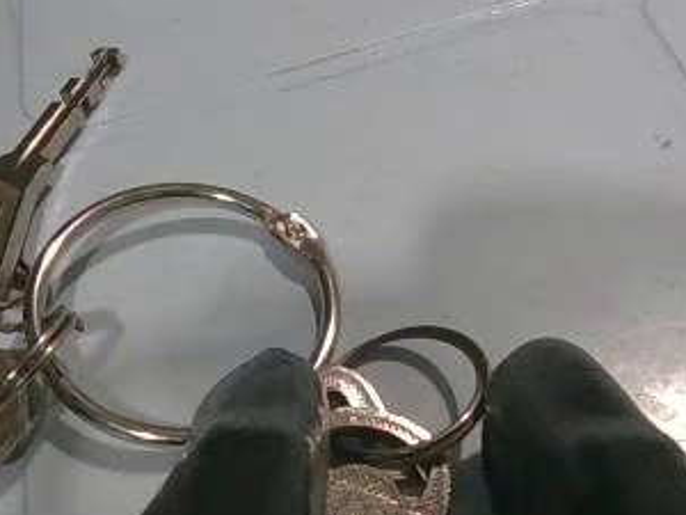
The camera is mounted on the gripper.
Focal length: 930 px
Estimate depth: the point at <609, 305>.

4.6 in

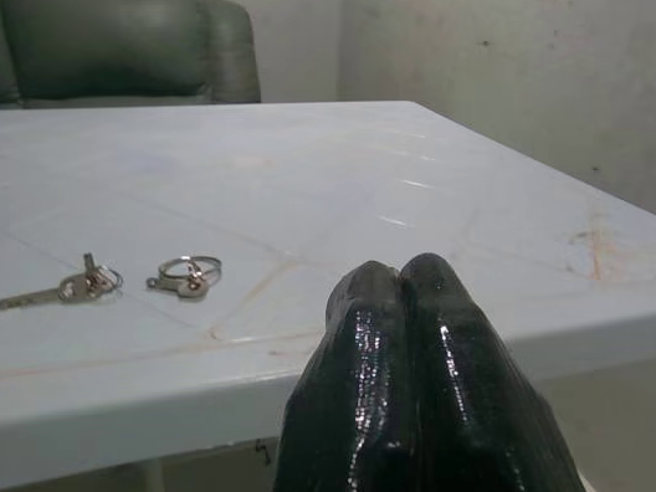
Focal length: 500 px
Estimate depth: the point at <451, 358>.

2.6 in

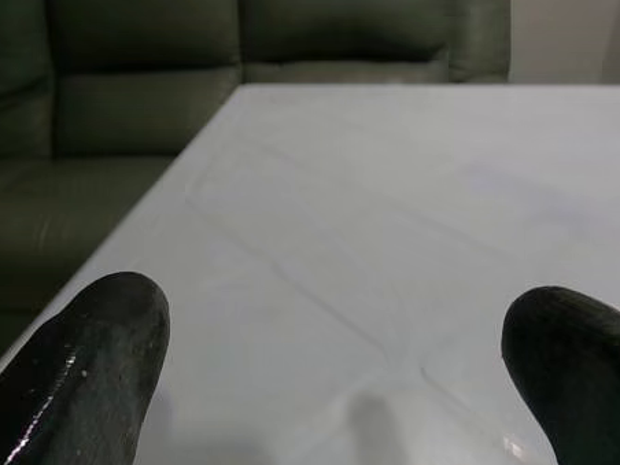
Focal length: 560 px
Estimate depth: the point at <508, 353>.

4.0 in

